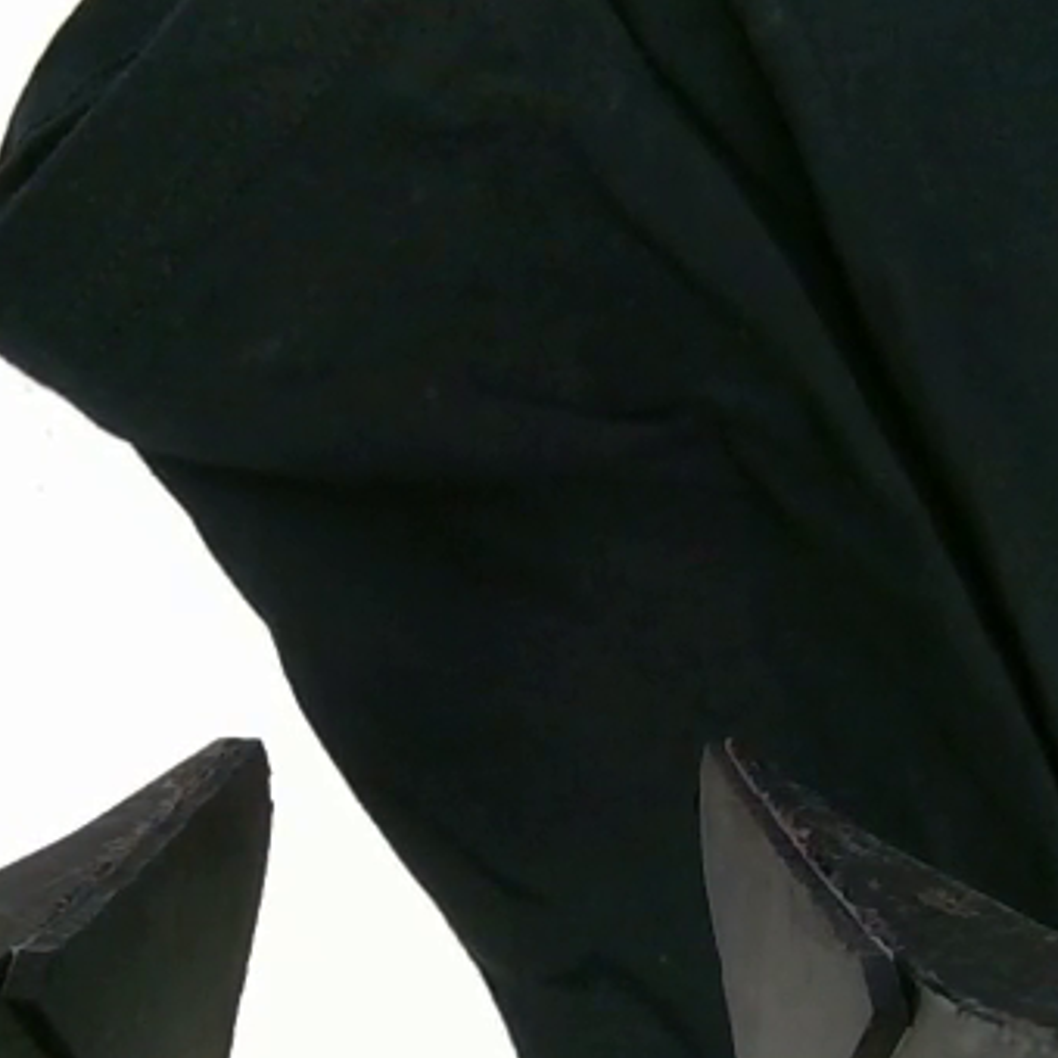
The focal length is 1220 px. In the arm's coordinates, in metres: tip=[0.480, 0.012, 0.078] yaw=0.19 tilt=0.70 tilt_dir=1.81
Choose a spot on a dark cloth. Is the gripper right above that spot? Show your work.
Dark cloth: at (882, 325)
Spot straight below the gripper: (506, 670)
Offset right in the image ≈ 0.055 m
Offset up in the image ≈ 0.053 m
Image right, in the arm's axes = (cos(yaw), sin(yaw)) = (cos(0.19), sin(0.19)) = (0.982, 0.189)
Image up, in the arm's axes = (-sin(yaw), cos(yaw)) = (-0.189, 0.982)
Move = offset right · image right + offset up · image up = 0.055 · (0.982, 0.189) + 0.053 · (-0.189, 0.982) = (0.044, 0.062) m
Target = tip + move = (0.480, 0.012) + (0.044, 0.062) = (0.524, 0.074) m
Distance to move = √(0.044² + 0.062²) = 0.076 m
Lined up (within 0.02 m)? 0.076 ≥ 0.02, so no
